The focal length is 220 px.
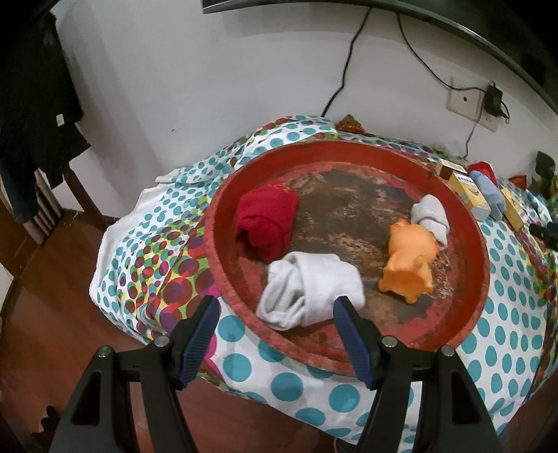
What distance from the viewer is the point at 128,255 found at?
361 millimetres

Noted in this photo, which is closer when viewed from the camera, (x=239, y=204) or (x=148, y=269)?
(x=239, y=204)

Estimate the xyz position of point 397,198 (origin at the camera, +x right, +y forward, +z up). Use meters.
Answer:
(0.170, 0.261, 0.059)

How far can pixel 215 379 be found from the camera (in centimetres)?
21.2

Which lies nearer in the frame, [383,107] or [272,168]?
[272,168]

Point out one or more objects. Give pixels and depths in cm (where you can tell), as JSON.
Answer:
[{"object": "cloth-covered table", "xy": [244, 366], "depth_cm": 14.7}, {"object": "smaller grey sock", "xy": [430, 214], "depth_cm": 19.5}, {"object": "worn red round tray", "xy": [463, 324]}, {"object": "rolled white sock", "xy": [310, 293], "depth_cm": 13.5}, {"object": "orange toy pig", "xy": [409, 258], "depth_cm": 14.9}, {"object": "rolled red sock", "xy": [266, 220], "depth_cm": 18.0}]

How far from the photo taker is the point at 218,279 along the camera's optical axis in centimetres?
15.7

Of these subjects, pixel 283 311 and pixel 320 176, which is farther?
pixel 320 176

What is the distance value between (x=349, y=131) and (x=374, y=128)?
64mm

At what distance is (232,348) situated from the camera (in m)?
0.16

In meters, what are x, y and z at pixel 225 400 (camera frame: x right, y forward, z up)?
(-0.171, 0.573, -0.551)

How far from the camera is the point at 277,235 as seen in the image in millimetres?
184

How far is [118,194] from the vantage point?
88.1 cm

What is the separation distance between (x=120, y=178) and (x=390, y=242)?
1.06 m

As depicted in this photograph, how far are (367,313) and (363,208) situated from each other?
0.14 m

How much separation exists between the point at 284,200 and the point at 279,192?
0.01 meters

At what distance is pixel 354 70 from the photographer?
1.036 ft

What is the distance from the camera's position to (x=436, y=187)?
24.0cm
